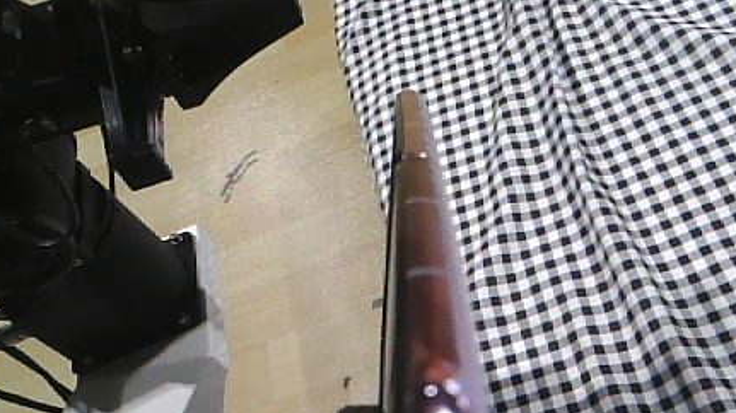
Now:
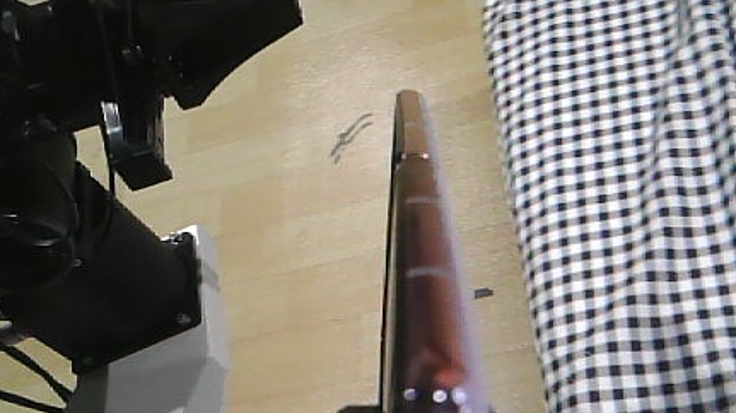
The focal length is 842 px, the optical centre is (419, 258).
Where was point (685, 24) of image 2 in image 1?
[510, 18]
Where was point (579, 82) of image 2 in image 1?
[426, 82]
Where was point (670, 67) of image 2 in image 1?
[501, 57]
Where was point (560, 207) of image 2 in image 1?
hidden
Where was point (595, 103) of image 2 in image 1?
[441, 98]
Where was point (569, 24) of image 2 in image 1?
[411, 33]
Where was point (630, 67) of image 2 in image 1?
[468, 63]
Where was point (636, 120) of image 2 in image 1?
[477, 107]
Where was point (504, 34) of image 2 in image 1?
[356, 49]
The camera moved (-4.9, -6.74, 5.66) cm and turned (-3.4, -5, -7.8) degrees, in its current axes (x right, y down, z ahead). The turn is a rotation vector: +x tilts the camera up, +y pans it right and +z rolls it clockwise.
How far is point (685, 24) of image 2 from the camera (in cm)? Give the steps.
Match in image 1: (510, 18)
Lens distortion: small
Corrected for the turn = (510, 18) rotated by (3.4, 5, 7.8) degrees = (624, -21)
Parallax in x = 624 - 685 = -61 px
Pixels from centre = 624 - 419 = 205 px
Depth = (focal length × move right - pixels from centre × move ahead) / parallax = (842 × (-4.9) - 205 × 5.66) / (-61) = (-4125.8 - 1160.3) / (-61) = -5286.1 / (-61) = 86.7 cm
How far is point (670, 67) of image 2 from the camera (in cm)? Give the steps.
Match in image 1: (501, 57)
Lens distortion: small
Corrected for the turn = (501, 57) rotated by (3.4, 5, 7.8) degrees = (609, 19)
Parallax in x = 609 - 670 = -61 px
Pixels from centre = 609 - 419 = 190 px
Depth = (focal length × move right - pixels from centre × move ahead) / parallax = (842 × (-4.9) - 190 × 5.66) / (-61) = (-4125.8 - 1075.4) / (-61) = -5201.2 / (-61) = 85.3 cm
